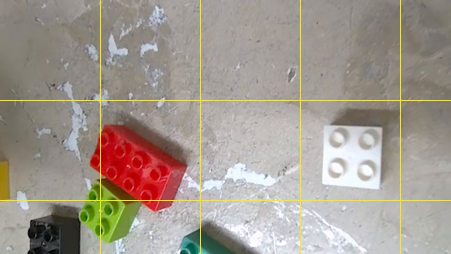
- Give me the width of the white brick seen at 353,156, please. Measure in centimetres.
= 3.2
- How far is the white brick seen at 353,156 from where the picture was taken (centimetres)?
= 21.1
